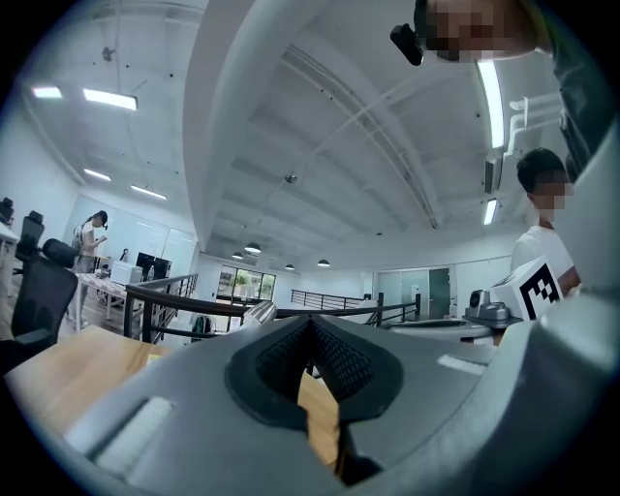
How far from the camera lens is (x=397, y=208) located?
3.89 meters

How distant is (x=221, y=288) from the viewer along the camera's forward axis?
6.89 m

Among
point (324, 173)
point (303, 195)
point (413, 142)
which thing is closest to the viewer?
point (413, 142)

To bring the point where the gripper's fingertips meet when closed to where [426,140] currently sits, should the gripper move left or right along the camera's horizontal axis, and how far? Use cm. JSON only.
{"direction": "right", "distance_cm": 191.9}

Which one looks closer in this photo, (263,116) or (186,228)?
(263,116)

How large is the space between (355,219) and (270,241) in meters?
4.20

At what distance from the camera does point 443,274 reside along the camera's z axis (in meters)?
4.89

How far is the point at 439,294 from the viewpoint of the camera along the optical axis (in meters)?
4.85

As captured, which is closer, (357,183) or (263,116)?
(263,116)

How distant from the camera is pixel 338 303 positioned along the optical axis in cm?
650.0

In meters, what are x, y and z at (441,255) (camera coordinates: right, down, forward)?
(4.434, 0.301, 3.964)

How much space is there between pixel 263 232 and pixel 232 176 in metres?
3.28

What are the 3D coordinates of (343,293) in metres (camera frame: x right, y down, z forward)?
(1.558, 2.187, 6.561)

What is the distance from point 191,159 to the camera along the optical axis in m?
1.03

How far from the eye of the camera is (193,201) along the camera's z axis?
5.923 feet

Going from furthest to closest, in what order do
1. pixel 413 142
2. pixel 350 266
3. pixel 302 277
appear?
pixel 302 277 > pixel 350 266 > pixel 413 142

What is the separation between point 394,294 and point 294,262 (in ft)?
18.18

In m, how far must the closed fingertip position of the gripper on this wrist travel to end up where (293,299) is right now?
8.21

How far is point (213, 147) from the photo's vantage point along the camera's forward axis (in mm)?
1198

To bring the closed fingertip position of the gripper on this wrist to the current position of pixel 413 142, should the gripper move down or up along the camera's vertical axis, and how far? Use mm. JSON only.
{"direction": "up", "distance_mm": 1763}

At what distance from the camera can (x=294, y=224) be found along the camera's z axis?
213.85 inches

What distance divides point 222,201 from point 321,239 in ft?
14.16

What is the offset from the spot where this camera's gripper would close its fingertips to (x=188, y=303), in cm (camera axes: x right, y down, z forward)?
(-82.7, 33.4, 67.0)

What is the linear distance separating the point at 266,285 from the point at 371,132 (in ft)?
25.98

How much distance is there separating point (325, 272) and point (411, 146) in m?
6.28

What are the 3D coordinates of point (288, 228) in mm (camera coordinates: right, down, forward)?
(-884, -740, 5830)
